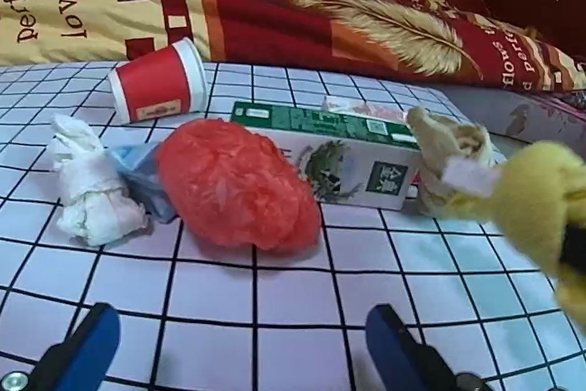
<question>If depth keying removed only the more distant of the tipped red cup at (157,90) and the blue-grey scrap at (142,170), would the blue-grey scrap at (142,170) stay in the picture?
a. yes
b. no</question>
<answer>a</answer>
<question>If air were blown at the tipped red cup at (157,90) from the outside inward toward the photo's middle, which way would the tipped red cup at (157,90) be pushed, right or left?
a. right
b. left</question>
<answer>a</answer>
